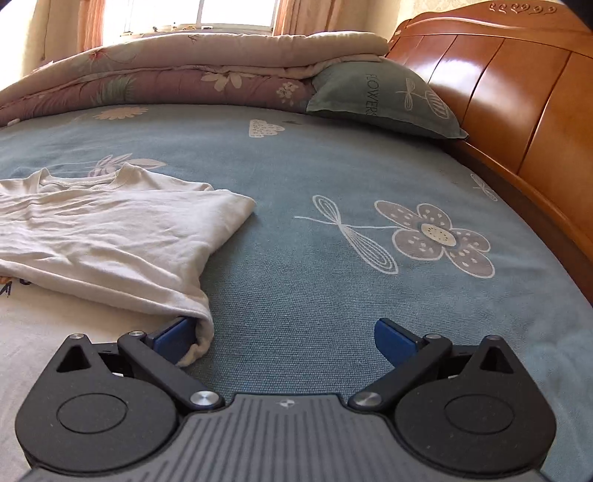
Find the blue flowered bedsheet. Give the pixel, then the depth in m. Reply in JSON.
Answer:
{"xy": [333, 178], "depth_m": 0.352}

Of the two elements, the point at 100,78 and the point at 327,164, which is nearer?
the point at 327,164

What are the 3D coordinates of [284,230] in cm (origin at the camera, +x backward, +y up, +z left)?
(-24.2, 2.1, 0.2)

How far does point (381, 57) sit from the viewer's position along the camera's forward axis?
65.5cm

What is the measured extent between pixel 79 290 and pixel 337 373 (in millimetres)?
164

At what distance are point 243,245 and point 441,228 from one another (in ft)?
0.791

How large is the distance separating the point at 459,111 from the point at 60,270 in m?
0.924

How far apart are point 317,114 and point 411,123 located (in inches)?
9.70

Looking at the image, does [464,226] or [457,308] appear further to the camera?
[464,226]

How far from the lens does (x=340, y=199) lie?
30.8 cm

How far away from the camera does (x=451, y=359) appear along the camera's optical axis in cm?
7.9

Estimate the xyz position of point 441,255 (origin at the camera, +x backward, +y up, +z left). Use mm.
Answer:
(-253, -1, -159)

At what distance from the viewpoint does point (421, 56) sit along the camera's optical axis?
82.1cm

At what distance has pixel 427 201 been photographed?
1.172ft

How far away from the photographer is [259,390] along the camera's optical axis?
13.0cm

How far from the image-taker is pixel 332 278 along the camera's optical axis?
0.204 m

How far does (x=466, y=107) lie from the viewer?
0.587 metres

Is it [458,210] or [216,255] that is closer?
[216,255]
